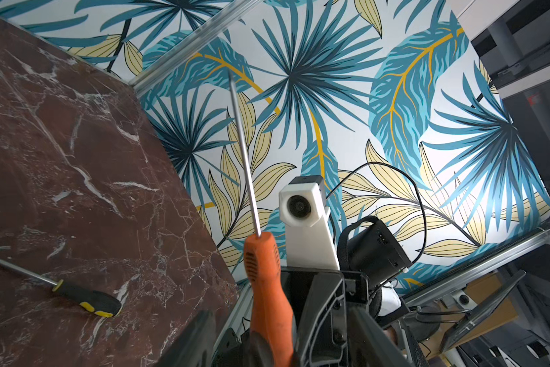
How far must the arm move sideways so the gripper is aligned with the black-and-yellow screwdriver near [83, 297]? Should be 261 millimetres to the left.
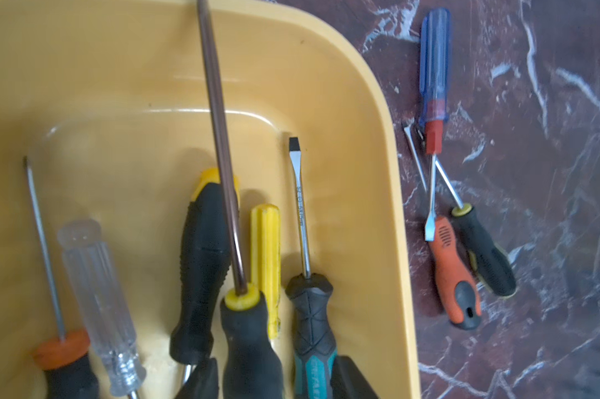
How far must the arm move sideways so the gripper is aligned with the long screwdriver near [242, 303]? Should be 11 millimetres to the left.
